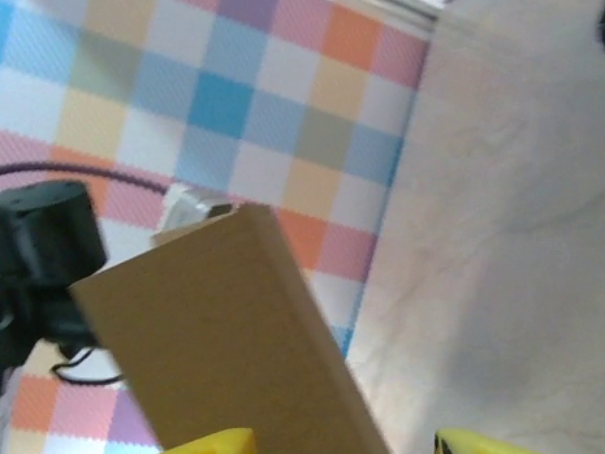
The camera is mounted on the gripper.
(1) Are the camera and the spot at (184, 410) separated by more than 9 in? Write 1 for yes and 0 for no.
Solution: 0
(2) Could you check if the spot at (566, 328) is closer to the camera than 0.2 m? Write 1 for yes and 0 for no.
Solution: 0
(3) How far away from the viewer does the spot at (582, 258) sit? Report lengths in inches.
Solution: 15.6 in
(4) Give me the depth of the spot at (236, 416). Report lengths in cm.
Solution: 14.7 cm
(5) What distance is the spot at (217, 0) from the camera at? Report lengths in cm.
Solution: 82.3 cm
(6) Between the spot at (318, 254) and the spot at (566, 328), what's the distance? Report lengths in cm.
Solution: 52.2 cm
